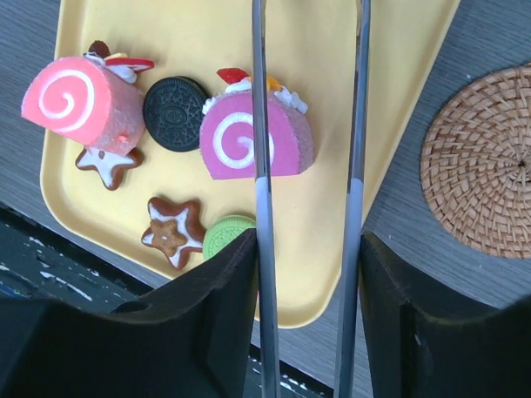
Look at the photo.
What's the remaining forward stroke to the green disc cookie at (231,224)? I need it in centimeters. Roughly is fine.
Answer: 6
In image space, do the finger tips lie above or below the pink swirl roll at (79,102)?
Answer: below
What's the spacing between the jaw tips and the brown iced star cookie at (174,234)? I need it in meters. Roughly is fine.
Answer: 0.13
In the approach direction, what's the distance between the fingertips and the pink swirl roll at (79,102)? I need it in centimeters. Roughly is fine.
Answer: 9
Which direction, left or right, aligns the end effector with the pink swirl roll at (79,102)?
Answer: left
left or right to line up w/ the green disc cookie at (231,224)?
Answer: left
